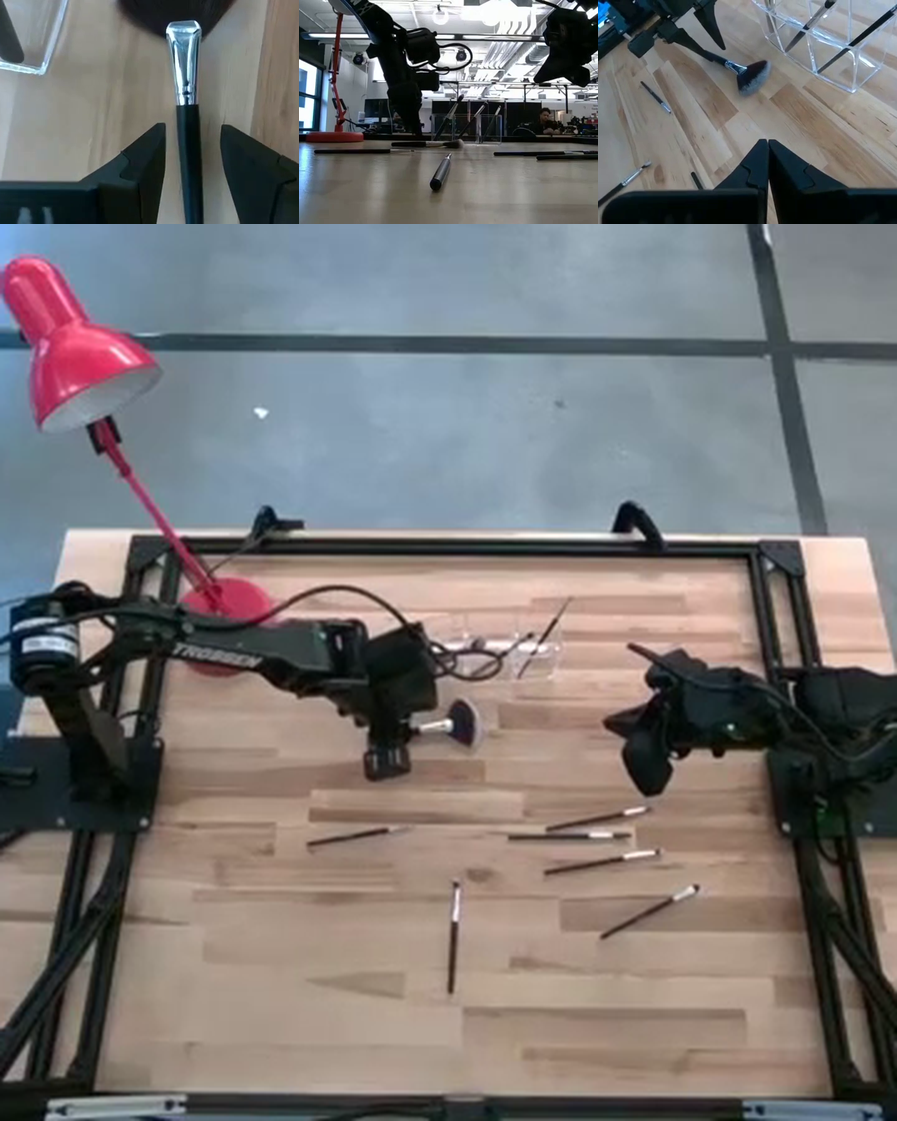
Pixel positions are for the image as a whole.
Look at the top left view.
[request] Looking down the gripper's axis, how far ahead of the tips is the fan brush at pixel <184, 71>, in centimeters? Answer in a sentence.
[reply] For the fingertips to be even with the fan brush at pixel <184, 71>, the arm must advance 2.3 cm.
